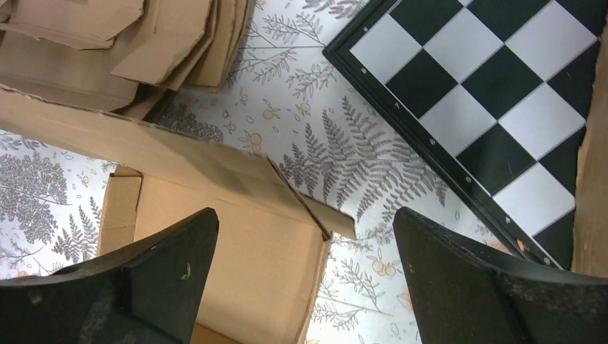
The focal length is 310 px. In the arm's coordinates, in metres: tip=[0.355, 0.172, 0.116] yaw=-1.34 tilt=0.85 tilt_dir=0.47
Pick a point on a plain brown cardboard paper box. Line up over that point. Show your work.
Plain brown cardboard paper box: pixel (246, 294)
Going straight down, the gripper lands at: (343, 189)
Error right in the picture: about -0.091 m
Error up in the picture: about -0.101 m
Picture right, in the arm's axes = (cos(yaw), sin(yaw)) = (cos(-1.34), sin(-1.34)) = (0.229, -0.973)
Picture up, in the arm's axes = (-sin(yaw), cos(yaw)) = (0.973, 0.229)
Move = error right * picture right + error up * picture up = -0.091 * (0.229, -0.973) + (-0.101) * (0.973, 0.229) = (-0.119, 0.065) m
New position = tip + move = (0.355, 0.172) + (-0.119, 0.065) = (0.236, 0.237) m
Length of the move = sqrt((-0.119)^2 + 0.065^2) = 0.136 m
Lined up already (within 0.02 m)? 0.136 >= 0.02, so no
